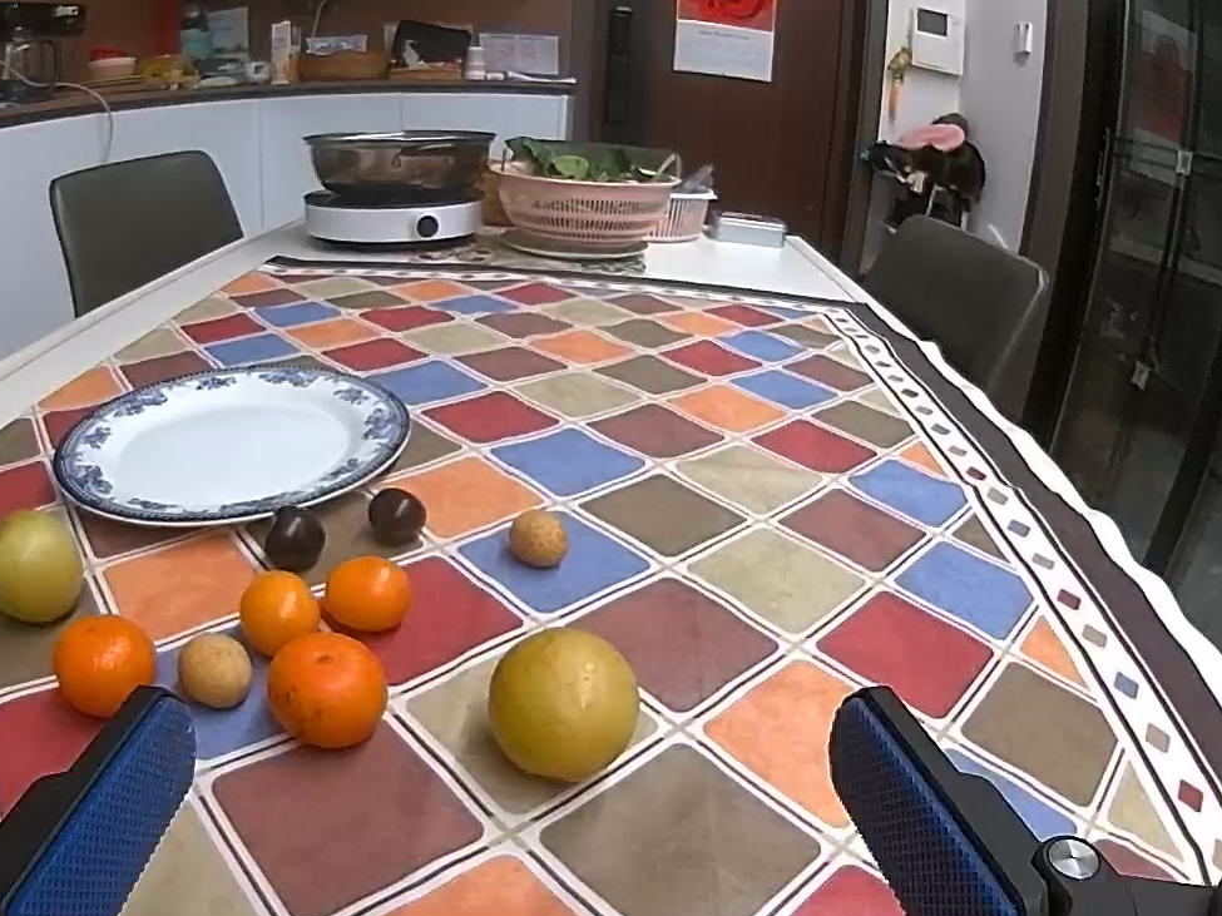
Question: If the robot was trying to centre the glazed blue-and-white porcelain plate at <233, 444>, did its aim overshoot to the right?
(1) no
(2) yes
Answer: 2

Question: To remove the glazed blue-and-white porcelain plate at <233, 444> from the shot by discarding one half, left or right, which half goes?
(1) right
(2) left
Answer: 2

